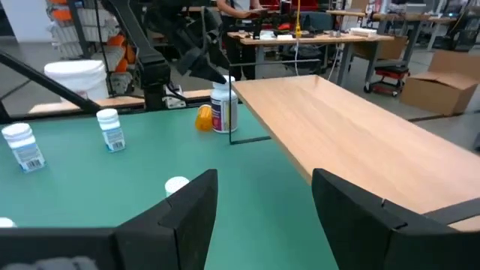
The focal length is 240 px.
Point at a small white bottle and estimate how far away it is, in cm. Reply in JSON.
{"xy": [17, 133], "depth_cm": 42.8}
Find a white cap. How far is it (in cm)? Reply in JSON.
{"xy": [175, 180], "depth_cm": 34.6}
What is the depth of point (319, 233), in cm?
35.4
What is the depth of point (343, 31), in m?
2.905
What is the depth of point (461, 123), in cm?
261.6
